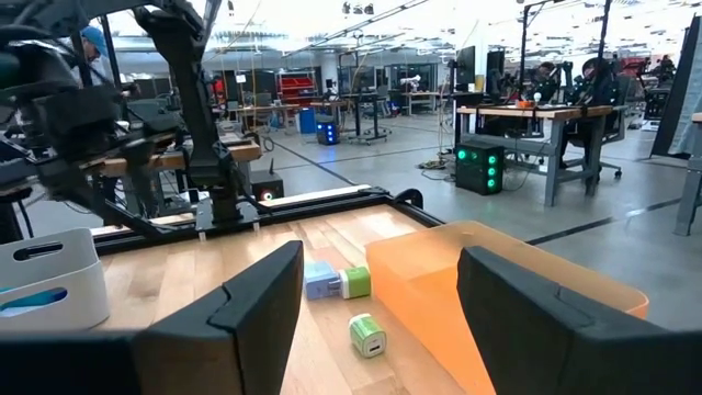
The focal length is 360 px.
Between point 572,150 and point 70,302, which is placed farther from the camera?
point 572,150

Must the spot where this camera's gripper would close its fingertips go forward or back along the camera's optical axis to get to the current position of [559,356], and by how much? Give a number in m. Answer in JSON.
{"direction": "back", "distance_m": 0.048}

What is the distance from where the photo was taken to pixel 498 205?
328.8 centimetres

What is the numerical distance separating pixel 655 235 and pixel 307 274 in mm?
3025

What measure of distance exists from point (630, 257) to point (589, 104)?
164.4cm

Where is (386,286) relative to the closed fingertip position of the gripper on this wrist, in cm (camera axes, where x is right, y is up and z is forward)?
(3.6, -9.6, 33.4)

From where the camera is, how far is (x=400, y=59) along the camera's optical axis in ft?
19.45

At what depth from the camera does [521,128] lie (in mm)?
3569

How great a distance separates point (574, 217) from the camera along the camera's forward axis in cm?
290.6

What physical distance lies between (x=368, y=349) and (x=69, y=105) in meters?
0.39

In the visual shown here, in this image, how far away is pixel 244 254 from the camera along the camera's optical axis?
0.63 metres

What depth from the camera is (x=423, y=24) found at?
5.67 m

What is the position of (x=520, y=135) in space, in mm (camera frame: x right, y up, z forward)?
(1733, 601, 3596)

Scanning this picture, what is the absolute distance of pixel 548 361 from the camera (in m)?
0.06

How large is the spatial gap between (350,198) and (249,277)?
0.80m

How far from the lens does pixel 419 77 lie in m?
5.97

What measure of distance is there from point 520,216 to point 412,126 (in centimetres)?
371.9

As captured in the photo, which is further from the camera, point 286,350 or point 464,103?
point 464,103

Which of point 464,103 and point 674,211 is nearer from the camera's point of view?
point 674,211

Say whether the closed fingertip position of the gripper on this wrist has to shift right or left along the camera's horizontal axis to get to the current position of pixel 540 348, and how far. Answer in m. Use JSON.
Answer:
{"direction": "right", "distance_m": 0.025}

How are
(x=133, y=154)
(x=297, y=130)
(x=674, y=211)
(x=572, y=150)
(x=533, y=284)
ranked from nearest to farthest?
(x=533, y=284) → (x=133, y=154) → (x=674, y=211) → (x=572, y=150) → (x=297, y=130)

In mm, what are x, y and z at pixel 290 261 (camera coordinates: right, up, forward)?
(-15, -17, 89)

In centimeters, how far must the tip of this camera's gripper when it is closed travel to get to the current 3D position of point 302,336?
34.1

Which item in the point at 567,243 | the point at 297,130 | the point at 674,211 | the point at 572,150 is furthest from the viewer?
the point at 297,130

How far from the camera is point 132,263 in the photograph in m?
0.62

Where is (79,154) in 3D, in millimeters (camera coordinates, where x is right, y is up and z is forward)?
(-271, 41, 355)

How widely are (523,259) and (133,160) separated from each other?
1.696 feet
